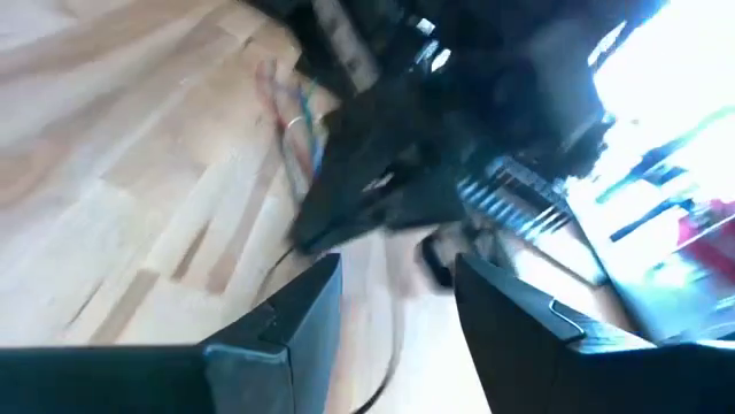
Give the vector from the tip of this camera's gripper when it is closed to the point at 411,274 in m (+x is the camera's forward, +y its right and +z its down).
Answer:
(0.186, 0.024, 0.034)

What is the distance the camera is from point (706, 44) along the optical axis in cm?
241.5

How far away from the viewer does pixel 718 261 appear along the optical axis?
284.3 centimetres

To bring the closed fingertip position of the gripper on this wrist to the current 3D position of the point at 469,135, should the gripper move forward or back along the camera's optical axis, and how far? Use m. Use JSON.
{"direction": "forward", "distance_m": 0.067}

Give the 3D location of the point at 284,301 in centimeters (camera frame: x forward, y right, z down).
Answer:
(7.2, -1.6, 1.8)

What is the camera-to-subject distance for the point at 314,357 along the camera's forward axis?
0.224 ft

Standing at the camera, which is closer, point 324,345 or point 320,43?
point 324,345

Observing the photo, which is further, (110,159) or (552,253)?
(552,253)

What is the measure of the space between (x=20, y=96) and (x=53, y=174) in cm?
6.2

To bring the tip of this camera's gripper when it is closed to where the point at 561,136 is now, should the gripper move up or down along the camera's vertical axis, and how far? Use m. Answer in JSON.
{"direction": "up", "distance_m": 0.049}

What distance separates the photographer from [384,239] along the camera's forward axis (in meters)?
0.305

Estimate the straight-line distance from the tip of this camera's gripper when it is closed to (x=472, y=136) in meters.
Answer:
0.094

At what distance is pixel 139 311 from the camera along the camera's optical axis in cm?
17.1

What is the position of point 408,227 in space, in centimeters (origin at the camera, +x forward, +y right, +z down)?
(19.6, 2.1, 1.0)

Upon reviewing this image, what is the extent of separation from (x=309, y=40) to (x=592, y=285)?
0.466m

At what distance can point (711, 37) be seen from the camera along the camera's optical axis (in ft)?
7.820

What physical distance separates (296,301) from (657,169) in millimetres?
3212

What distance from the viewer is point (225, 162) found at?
26.4 centimetres

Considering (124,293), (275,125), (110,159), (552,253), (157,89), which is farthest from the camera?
(552,253)

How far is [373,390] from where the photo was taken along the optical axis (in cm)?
21.1

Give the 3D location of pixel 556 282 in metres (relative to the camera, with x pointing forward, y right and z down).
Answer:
(0.426, 0.216, 0.085)

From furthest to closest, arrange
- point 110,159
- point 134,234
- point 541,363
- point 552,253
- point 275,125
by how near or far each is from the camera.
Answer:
1. point 552,253
2. point 275,125
3. point 110,159
4. point 134,234
5. point 541,363

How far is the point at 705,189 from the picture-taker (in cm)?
267.1

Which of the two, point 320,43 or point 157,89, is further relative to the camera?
point 157,89

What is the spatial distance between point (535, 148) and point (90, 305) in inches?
8.33

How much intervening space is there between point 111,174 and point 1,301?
0.085 m

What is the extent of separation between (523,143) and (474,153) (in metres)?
0.022
